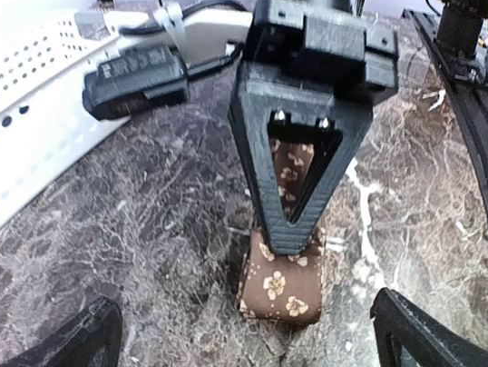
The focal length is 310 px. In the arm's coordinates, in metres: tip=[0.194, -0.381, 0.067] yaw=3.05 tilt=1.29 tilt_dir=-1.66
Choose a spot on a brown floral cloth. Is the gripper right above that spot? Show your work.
Brown floral cloth: pixel (279, 287)
Going straight down, the gripper lands at: (249, 352)
Error right in the picture ≈ 0.014 m
Error up in the picture ≈ 0.020 m
Picture right, in the arm's axes = (cos(yaw), sin(yaw)) = (cos(3.05), sin(3.05)) = (-0.996, 0.091)
Picture up, in the arm's axes = (-sin(yaw), cos(yaw)) = (-0.091, -0.996)
Move = error right × picture right + error up × picture up = 0.014 × (-0.996, 0.091) + 0.020 × (-0.091, -0.996) = (-0.016, -0.019) m
New position = tip + move = (0.194, -0.381) + (-0.016, -0.019) = (0.178, -0.400) m
Length of the move = √((-0.016)² + (-0.019)²) = 0.025 m
Lined up (within 0.02 m)? 0.025 ≥ 0.02, so no
